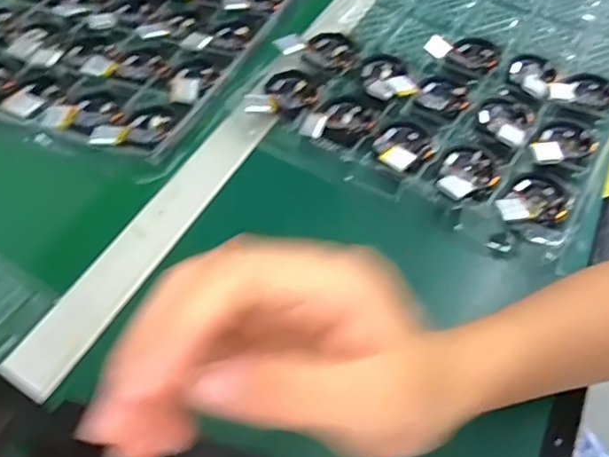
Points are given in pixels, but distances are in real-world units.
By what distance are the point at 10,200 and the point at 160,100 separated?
142mm

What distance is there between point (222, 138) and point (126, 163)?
0.260 feet

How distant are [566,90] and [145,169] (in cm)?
36.3

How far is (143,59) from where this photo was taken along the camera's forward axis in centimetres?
58.1

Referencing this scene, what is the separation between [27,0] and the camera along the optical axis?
2.078ft

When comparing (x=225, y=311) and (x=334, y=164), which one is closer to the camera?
(x=225, y=311)

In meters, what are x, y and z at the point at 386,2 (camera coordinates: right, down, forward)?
(0.088, -0.243, 0.595)

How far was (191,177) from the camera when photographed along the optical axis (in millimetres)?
476

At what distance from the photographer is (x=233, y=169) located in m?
0.48

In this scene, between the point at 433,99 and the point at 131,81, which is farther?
the point at 131,81

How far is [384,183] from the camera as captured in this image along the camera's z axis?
438 mm

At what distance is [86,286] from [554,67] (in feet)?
1.41

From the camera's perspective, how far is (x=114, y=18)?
0.60 meters

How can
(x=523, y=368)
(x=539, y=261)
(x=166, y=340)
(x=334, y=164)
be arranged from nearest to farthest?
1. (x=166, y=340)
2. (x=523, y=368)
3. (x=539, y=261)
4. (x=334, y=164)

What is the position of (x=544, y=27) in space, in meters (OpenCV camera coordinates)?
(0.249, -0.209, 0.553)

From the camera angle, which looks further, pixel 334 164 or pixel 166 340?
pixel 334 164

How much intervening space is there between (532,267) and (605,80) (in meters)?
0.22

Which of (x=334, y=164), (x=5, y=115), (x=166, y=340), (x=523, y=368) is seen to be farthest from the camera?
(x=5, y=115)

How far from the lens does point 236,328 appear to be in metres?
0.18

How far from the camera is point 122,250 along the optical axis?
0.45 meters

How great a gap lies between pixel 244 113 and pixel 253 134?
21 mm

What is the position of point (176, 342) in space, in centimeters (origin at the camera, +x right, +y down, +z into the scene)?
(-3.5, 3.2, 17.5)

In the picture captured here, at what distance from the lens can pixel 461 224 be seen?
41.1 centimetres
